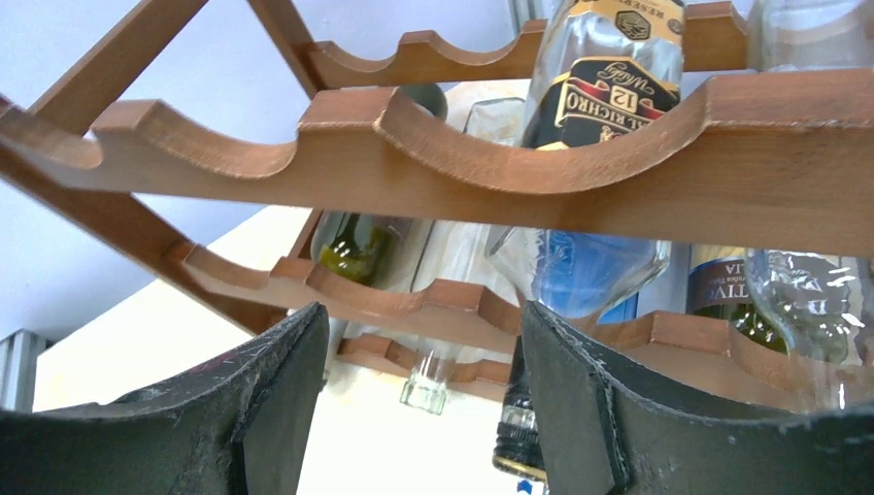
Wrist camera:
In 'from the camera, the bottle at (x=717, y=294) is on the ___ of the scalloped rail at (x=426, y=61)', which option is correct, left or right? right
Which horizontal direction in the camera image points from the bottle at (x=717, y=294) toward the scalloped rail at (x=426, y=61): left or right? left
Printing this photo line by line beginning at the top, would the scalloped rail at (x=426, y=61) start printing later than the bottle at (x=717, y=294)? no
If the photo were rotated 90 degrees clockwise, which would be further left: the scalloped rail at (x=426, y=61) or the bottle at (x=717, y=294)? the bottle
